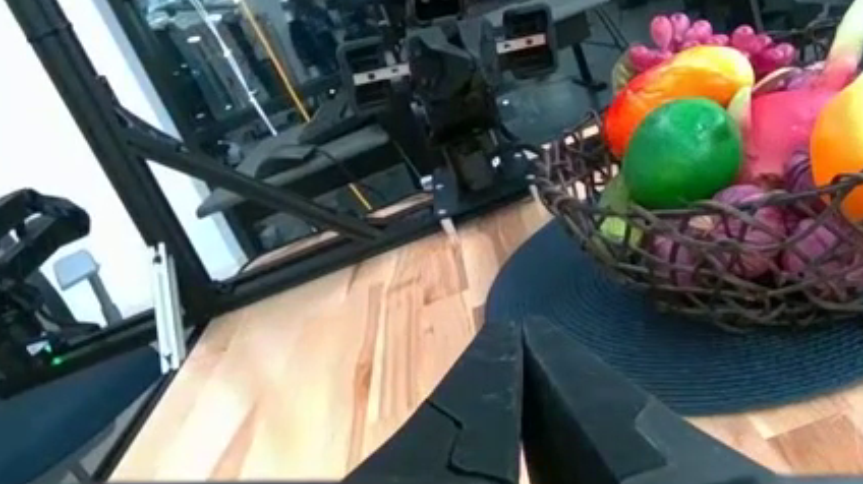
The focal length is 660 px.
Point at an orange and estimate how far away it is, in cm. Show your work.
Location: (709, 70)
Opposite edges: (606, 126), (746, 57)
Span in the image = √((746 - 606)² + (126 - 57)²) = 156 px
Physical span ≈ 10.1 cm
Depth = focal length · physical span / span in the image = 660 · 10.1 / 156 = 42.7 cm
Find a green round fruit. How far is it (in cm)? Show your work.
Location: (682, 161)
Opposite edges: (623, 168), (739, 135)
Span in the image = √((739 - 623)² + (168 - 135)²) = 121 px
Physical span ≈ 6.6 cm
Depth = focal length · physical span / span in the image = 660 · 6.6 / 121 = 36.0 cm
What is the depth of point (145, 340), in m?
0.785
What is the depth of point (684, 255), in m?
0.364
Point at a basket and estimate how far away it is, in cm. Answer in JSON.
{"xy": [764, 261], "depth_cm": 34.3}
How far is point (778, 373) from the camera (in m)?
0.340
